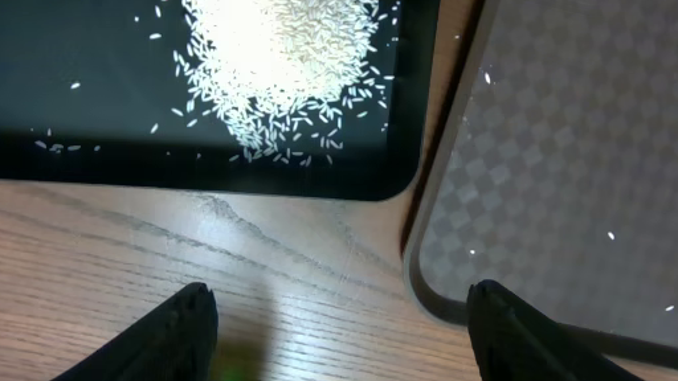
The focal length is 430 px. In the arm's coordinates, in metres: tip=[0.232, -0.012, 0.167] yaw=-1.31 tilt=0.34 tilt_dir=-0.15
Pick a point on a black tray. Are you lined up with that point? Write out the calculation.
Black tray: at (27, 32)
Where the gripper would land: (296, 166)
Offset right in the picture: about -0.149 m
Offset up in the picture: about 0.077 m
Picture right, in the arm's axes = (cos(yaw), sin(yaw)) = (cos(-1.31), sin(-1.31)) = (0.258, -0.966)
Picture up, in the arm's axes = (-sin(yaw), cos(yaw)) = (0.966, 0.258)
Move = offset right * picture right + offset up * picture up = -0.149 * (0.258, -0.966) + 0.077 * (0.966, 0.258) = (0.036, 0.164) m
Target = tip + move = (0.232, -0.012) + (0.036, 0.164) = (0.268, 0.152) m
Distance to move = sqrt(0.036^2 + 0.164^2) = 0.168 m
Lined up (within 0.02 m)? 0.168 >= 0.02, so no
